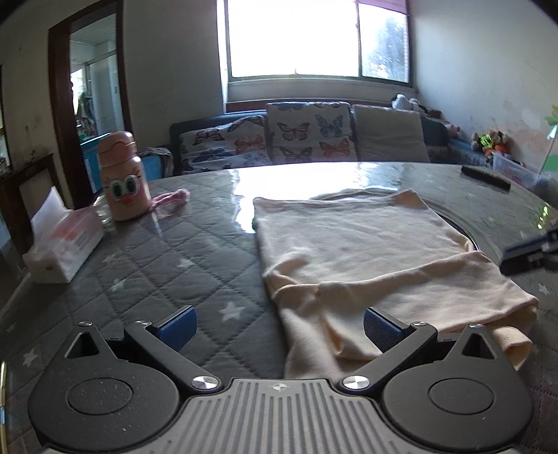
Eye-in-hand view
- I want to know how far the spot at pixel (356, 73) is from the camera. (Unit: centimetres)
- about 231.1 centimetres
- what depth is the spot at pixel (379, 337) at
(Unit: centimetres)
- about 11.1 centimetres
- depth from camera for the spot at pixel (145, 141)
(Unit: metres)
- about 1.781 metres
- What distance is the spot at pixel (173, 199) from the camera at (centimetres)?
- about 42.6 centimetres
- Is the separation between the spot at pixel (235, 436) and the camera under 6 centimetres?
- yes
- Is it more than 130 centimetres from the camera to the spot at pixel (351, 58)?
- yes
